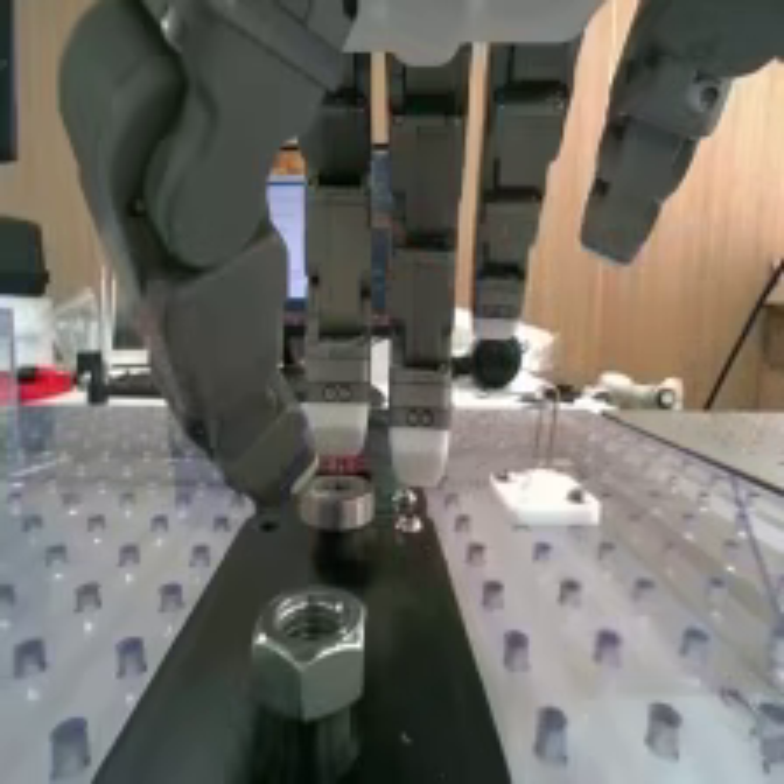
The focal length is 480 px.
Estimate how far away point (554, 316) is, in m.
2.562
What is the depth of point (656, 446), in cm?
31.4
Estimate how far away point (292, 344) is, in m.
1.125
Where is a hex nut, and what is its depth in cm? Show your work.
Position in the image: (309, 645)
Opposite edges: (253, 654), (362, 654)
Span in the image = 362 − 253 = 109 px
Real span ≈ 1.7 cm
Depth = focal length × real span / span in the image = 480 × 1.7 / 109 = 7.5 cm
